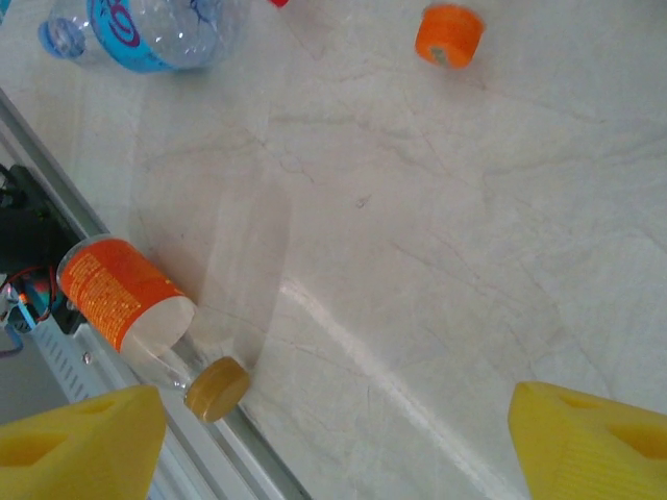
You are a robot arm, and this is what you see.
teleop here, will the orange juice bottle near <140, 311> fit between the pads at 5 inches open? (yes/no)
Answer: Yes.
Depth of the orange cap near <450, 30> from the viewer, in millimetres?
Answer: 192
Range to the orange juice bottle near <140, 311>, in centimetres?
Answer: 26.4
